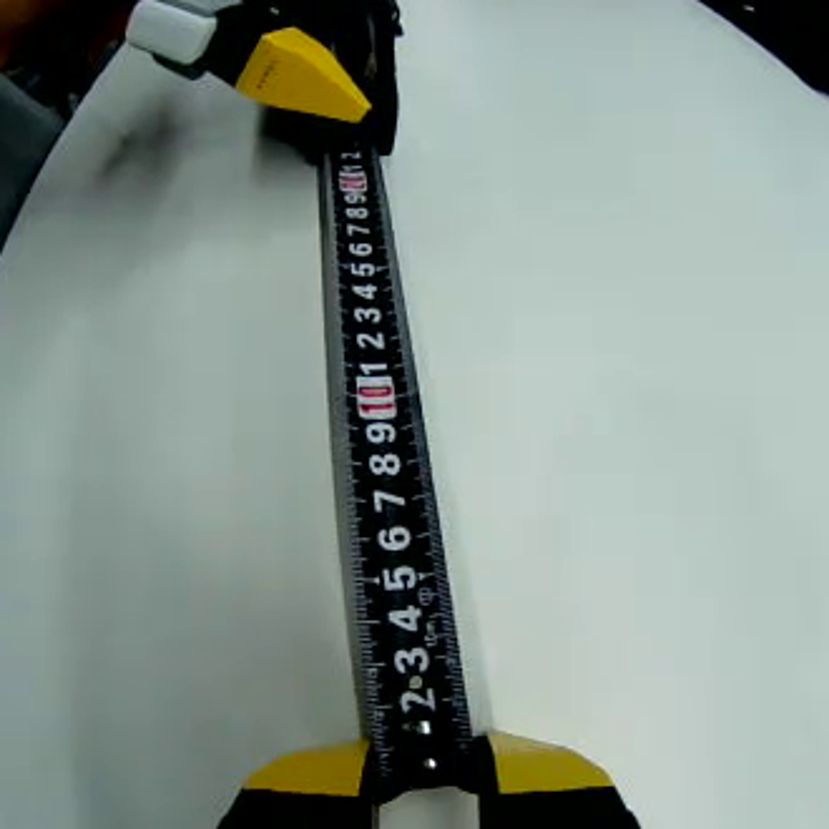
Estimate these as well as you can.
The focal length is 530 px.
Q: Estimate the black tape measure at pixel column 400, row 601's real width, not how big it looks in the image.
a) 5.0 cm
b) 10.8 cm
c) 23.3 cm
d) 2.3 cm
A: d) 2.3 cm
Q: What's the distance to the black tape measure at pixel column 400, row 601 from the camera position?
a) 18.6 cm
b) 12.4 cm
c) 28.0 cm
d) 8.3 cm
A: b) 12.4 cm
